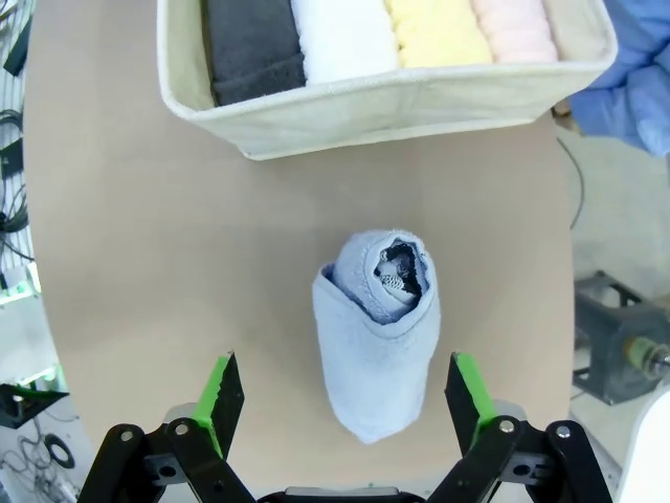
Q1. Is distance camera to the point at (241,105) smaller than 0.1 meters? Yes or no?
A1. No

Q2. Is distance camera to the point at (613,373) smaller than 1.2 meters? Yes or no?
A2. Yes

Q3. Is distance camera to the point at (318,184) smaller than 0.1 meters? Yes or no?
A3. No

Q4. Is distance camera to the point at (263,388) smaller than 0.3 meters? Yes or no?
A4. No

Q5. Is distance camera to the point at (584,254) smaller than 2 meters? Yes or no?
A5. Yes

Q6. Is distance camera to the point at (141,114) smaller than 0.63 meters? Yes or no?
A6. Yes

